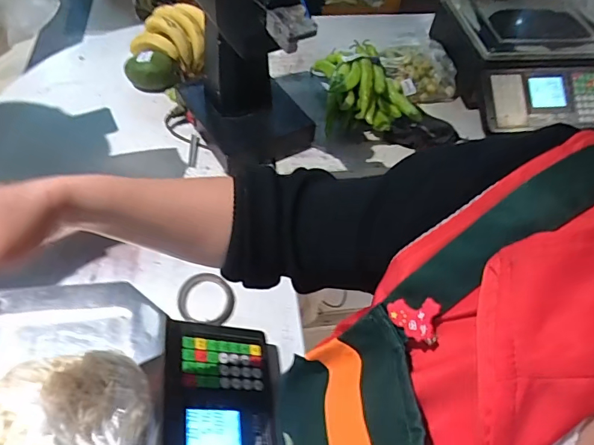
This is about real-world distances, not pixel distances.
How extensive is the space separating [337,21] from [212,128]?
0.511m

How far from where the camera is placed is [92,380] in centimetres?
46.0

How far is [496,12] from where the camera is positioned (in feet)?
3.193

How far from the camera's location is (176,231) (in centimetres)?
39.7

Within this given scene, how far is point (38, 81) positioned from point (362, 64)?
2.422 ft

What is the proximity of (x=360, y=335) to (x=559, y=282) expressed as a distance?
138 millimetres

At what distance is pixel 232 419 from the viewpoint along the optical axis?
0.583m

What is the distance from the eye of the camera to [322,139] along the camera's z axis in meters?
0.965

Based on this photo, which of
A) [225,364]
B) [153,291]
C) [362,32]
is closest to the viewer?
[225,364]

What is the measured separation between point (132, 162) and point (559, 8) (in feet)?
3.199

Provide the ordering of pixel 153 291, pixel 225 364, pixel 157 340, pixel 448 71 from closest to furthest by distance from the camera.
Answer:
pixel 157 340, pixel 225 364, pixel 153 291, pixel 448 71

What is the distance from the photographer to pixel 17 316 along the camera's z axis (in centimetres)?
56.2

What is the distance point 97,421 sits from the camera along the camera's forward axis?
44.5 centimetres

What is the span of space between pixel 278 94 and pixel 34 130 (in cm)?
56.8

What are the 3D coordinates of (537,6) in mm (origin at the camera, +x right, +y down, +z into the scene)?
(514, -461, 977)

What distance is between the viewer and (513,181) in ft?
0.822

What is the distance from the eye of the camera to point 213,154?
3.075 feet

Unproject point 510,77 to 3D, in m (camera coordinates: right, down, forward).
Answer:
(0.436, -0.295, 0.933)

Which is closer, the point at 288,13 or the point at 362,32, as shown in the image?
the point at 288,13

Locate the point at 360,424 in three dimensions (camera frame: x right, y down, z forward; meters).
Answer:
(0.041, 0.132, 0.298)

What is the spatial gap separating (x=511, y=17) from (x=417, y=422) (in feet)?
3.201

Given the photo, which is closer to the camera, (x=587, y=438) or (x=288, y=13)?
(x=587, y=438)

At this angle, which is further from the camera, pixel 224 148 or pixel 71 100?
pixel 71 100
